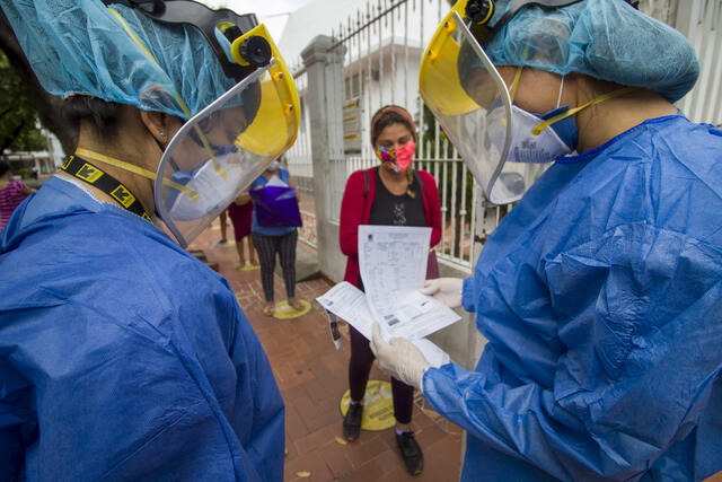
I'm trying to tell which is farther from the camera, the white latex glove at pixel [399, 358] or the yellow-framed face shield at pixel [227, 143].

The white latex glove

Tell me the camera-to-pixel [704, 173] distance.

44 cm

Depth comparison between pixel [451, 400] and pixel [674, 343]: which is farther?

Pixel [451, 400]

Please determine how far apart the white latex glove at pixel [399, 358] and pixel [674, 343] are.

40 cm

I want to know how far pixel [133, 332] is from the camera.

40 cm

